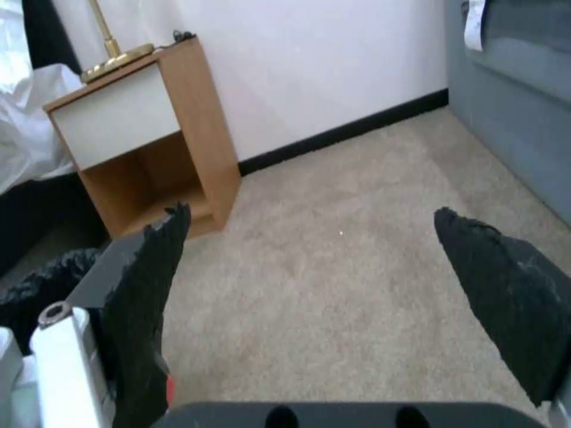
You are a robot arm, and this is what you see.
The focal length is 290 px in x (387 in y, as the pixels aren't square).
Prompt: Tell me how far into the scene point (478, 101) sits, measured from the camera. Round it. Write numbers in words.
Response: Thirty-one inches.

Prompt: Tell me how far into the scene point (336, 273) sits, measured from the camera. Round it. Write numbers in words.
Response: Twenty-six inches.

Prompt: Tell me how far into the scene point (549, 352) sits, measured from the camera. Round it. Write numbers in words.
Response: Three inches.

